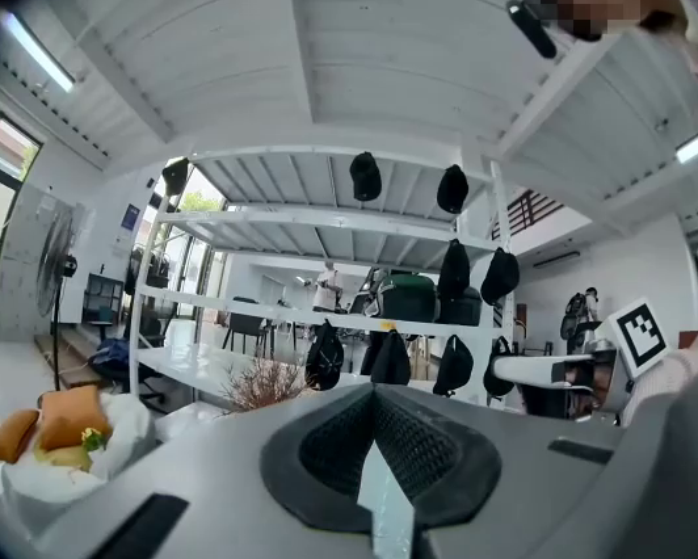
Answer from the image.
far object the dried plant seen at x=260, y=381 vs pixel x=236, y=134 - Pixel x=236, y=134.
